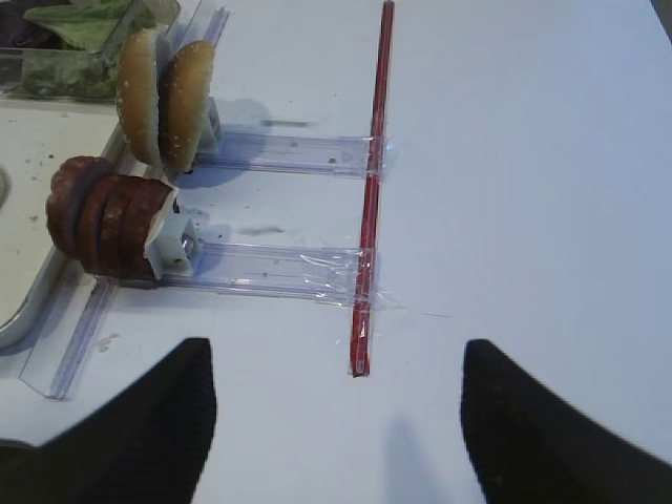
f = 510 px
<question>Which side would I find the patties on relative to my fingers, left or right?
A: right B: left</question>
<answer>B</answer>
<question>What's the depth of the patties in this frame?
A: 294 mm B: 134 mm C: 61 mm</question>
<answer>A</answer>
